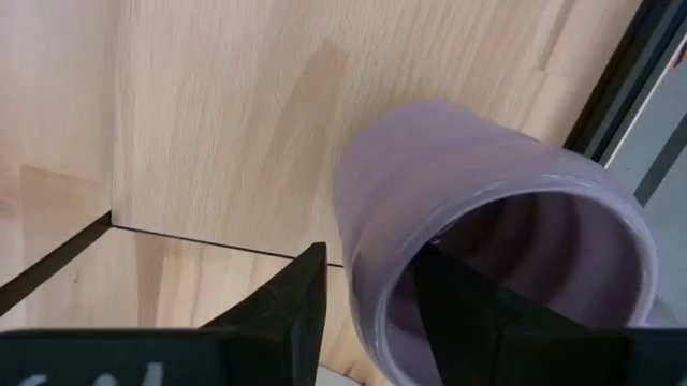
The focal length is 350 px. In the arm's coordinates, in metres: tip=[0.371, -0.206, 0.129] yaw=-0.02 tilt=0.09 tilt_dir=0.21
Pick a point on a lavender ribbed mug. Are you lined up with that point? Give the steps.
Lavender ribbed mug: pixel (449, 181)
Going straight down, the gripper lands at: (374, 255)
Gap right in the image ≈ 0.017 m
Gap up in the image ≈ 0.027 m
Image right, in the arm's axes = (cos(yaw), sin(yaw)) = (cos(-0.02), sin(-0.02)) = (1.000, -0.020)
Image up, in the arm's axes = (-sin(yaw), cos(yaw)) = (0.020, 1.000)
Move = gap right × image right + gap up × image up = 0.017 × (1.000, -0.020) + 0.027 × (0.020, 1.000) = (0.018, 0.027) m
Target = tip + move = (0.371, -0.206) + (0.018, 0.027) = (0.389, -0.179) m
Distance to move = √(0.018² + 0.027²) = 0.032 m
Lined up (within 0.02 m)? 0.032 ≥ 0.02, so no
